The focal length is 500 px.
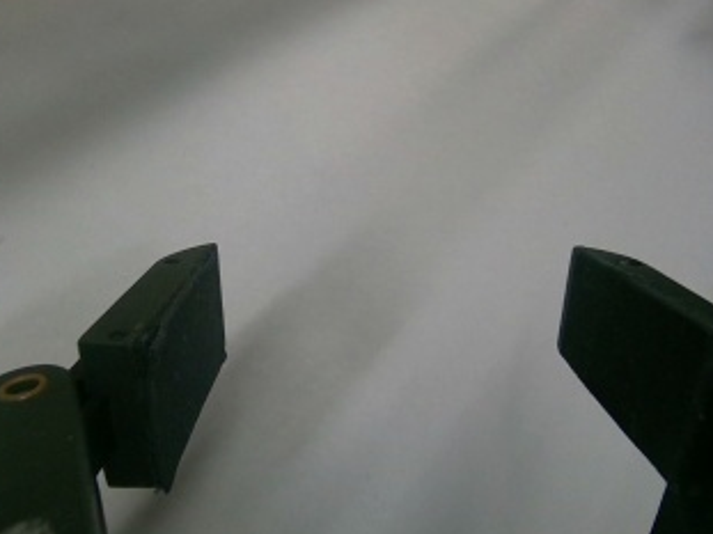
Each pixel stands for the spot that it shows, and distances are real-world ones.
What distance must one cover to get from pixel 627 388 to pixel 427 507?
0.225 feet

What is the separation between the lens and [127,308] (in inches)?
2.86

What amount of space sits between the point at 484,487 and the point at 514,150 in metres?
0.12

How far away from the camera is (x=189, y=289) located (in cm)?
8.0

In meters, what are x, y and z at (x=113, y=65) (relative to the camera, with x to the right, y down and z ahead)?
(-0.077, -0.064, 0.153)

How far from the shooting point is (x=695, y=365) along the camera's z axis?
71 mm

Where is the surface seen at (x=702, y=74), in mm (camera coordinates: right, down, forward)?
(174, -97, 255)

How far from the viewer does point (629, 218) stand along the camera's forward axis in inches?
7.77

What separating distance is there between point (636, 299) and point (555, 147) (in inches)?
5.28

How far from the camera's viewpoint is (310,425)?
130mm

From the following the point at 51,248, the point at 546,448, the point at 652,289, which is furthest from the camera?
the point at 546,448

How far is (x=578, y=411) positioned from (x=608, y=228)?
0.07 metres

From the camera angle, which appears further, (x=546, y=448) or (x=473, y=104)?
(x=473, y=104)

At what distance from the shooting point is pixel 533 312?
0.544 feet

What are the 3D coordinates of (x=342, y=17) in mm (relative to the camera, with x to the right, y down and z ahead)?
(-5, -97, 192)

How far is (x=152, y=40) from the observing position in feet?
0.53

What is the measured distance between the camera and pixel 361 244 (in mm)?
156

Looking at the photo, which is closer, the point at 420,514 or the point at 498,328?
the point at 420,514

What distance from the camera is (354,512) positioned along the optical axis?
4.92 inches

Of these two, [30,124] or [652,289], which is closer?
[652,289]

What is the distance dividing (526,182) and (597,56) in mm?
95

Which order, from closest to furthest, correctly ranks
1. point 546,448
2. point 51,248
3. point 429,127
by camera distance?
point 51,248 → point 546,448 → point 429,127

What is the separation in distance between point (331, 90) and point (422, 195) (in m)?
0.05
